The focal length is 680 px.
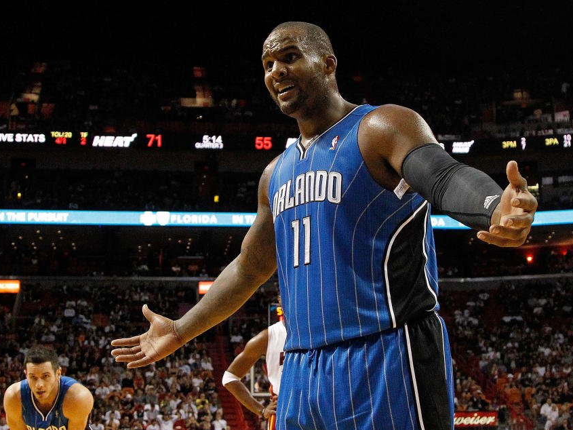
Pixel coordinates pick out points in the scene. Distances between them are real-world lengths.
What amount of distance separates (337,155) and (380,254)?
0.38 meters

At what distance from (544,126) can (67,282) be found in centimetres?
2077

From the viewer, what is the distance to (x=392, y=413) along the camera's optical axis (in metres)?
2.02

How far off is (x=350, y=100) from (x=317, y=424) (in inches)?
1115

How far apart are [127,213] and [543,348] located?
1553 cm

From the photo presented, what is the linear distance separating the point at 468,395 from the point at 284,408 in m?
15.9

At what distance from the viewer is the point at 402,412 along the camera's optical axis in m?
2.02

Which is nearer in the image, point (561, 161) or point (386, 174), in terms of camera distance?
point (386, 174)

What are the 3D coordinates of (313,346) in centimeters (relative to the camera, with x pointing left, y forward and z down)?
(-9, 222, 43)

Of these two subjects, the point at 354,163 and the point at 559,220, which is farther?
the point at 559,220

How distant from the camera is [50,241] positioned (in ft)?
102

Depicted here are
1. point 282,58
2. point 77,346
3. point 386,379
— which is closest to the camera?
point 386,379

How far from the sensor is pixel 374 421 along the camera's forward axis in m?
2.03

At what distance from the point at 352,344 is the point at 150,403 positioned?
1458 cm

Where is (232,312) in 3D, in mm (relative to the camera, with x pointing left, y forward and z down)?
(228, 2908, 413)

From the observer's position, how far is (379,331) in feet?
6.93

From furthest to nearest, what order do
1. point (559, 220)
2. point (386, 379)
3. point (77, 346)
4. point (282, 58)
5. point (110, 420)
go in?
point (559, 220), point (77, 346), point (110, 420), point (282, 58), point (386, 379)

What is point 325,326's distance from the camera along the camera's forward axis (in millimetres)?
2192

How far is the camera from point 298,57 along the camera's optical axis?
2474mm

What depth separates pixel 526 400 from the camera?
18.0 meters

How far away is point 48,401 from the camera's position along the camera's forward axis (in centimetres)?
518

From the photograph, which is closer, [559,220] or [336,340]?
[336,340]

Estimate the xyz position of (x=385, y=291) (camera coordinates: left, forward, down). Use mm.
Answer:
(-308, 2138, 239)
